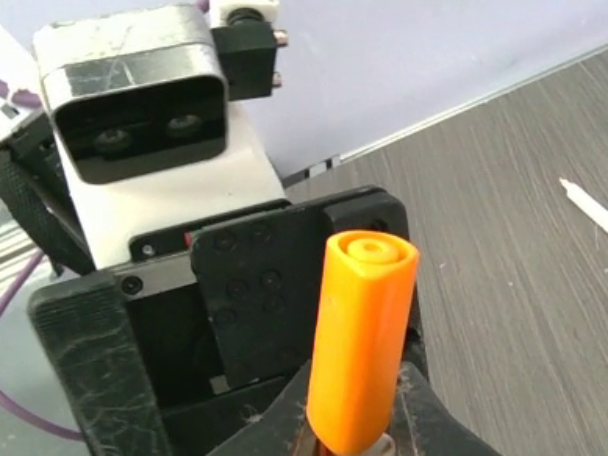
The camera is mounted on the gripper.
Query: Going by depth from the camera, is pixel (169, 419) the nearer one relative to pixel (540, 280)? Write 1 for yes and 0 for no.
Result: 1
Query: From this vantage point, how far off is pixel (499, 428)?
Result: Around 43.3 centimetres.
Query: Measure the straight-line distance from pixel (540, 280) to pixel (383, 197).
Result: Around 35.7 centimetres.
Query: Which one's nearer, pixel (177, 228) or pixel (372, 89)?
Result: Pixel (177, 228).
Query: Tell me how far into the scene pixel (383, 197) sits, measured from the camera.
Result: Around 19.5 centimetres.
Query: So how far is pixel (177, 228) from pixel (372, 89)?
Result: Around 64.0 centimetres.
